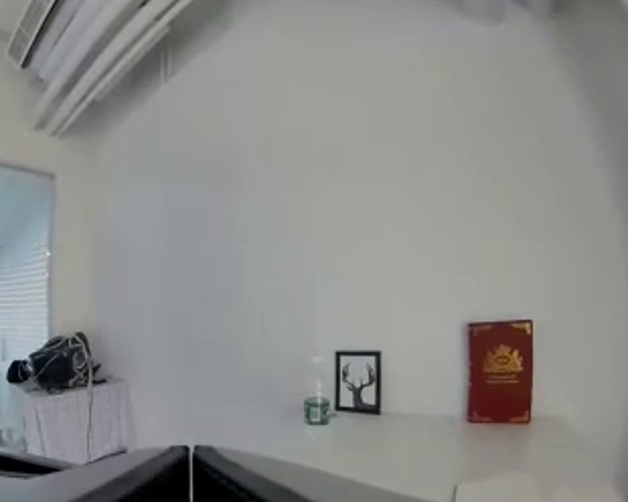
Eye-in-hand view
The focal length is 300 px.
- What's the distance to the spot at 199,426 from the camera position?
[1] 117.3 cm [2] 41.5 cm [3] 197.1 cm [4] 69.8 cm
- 1
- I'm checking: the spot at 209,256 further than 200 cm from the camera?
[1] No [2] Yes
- 1
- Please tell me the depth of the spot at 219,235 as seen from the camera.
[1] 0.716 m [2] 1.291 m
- 2
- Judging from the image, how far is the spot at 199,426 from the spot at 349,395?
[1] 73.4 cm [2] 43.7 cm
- 1
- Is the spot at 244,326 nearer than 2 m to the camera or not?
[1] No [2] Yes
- 2
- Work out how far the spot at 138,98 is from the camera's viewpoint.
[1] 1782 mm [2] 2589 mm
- 1
